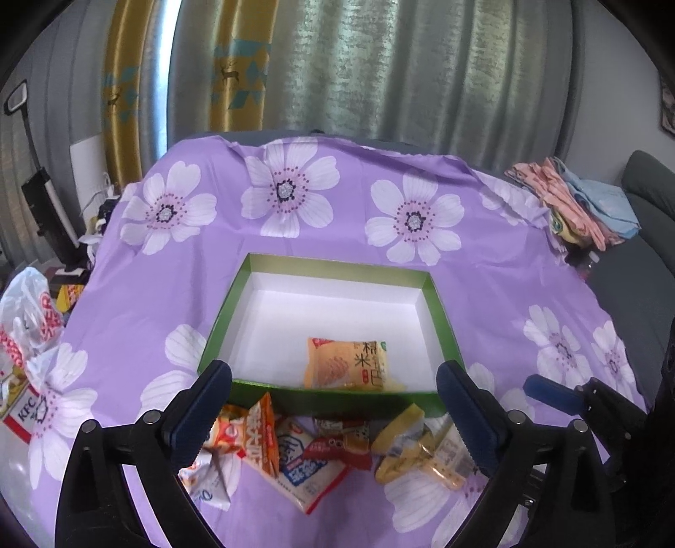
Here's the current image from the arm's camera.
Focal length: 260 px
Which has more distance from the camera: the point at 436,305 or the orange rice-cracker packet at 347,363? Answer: The point at 436,305
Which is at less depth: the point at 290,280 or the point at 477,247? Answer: The point at 290,280
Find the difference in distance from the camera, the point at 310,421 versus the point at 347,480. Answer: 50mm
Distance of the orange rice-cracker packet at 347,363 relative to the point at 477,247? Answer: 470mm
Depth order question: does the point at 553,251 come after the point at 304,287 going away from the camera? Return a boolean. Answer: True
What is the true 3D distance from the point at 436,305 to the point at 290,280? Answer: 214mm
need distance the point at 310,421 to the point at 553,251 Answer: 805mm
